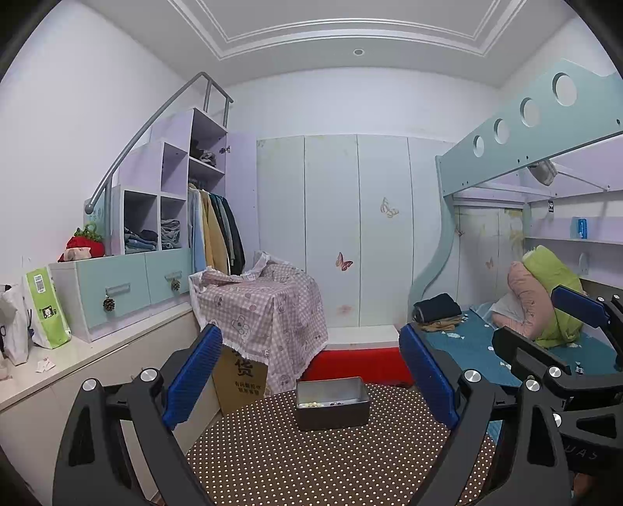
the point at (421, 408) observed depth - 42cm
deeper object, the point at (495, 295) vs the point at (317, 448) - The point at (495, 295)
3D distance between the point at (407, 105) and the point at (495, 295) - 176cm
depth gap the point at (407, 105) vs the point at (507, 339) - 149cm
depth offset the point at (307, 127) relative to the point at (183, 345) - 73cm
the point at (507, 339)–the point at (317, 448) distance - 40cm
